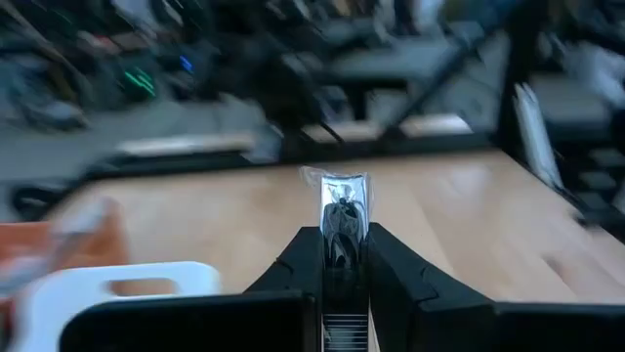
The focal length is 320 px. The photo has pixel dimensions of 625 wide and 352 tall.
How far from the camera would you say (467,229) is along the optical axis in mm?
368

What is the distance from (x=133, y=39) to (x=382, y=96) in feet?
14.031

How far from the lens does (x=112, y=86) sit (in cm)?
396.6

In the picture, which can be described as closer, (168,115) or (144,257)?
(144,257)

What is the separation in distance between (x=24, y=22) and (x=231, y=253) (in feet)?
15.156

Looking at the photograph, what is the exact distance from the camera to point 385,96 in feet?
3.041

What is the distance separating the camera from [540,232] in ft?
1.163

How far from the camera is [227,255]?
0.360m

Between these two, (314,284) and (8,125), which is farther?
(8,125)

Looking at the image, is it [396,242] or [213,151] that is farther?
[213,151]

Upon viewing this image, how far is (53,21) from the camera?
11.439 feet

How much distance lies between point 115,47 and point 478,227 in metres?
4.750

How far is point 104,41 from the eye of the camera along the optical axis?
380.8 centimetres

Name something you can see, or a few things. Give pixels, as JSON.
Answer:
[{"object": "small clear-wrapped toiletry", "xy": [344, 198]}]

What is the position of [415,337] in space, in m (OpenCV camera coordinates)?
(0.020, 0.031, 0.062)

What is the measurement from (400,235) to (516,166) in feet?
0.840

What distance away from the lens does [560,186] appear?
0.420 m

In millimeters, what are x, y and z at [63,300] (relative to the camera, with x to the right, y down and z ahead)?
(-189, 91, 236)
